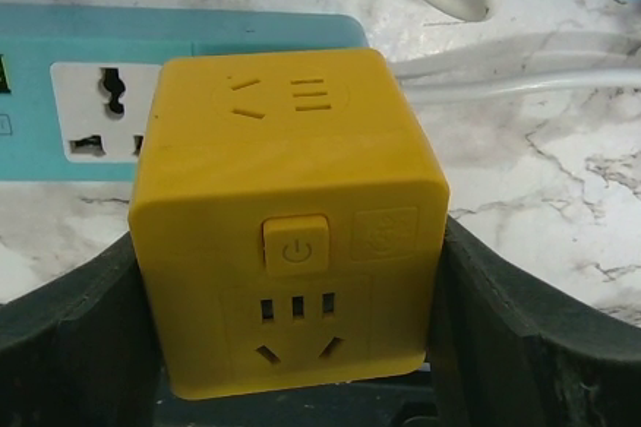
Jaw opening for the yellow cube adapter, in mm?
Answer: about 59 millimeters
